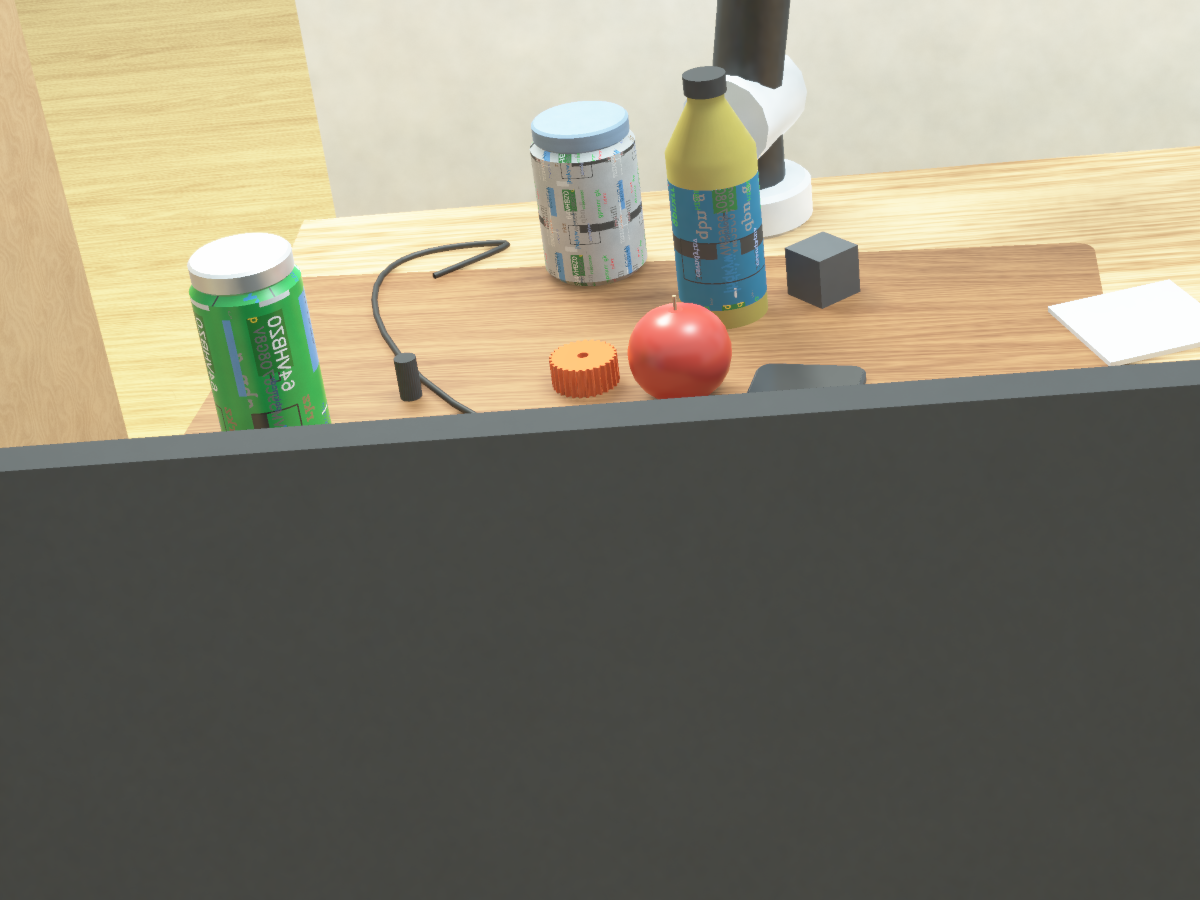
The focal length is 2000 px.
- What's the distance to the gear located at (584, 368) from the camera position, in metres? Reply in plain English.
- 1.36 m.
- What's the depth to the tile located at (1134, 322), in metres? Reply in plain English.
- That's 1.36 m.
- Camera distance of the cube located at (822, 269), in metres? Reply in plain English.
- Roughly 1.43 m from the viewpoint.
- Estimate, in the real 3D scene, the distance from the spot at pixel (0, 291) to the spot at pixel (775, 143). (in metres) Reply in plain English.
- 0.61 m
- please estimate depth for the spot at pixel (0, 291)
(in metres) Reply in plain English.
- Around 1.55 m.
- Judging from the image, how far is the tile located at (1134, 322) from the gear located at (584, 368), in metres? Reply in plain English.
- I'd say 0.38 m.
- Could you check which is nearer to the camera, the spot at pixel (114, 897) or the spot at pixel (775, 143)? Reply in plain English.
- I'd say the spot at pixel (114, 897).
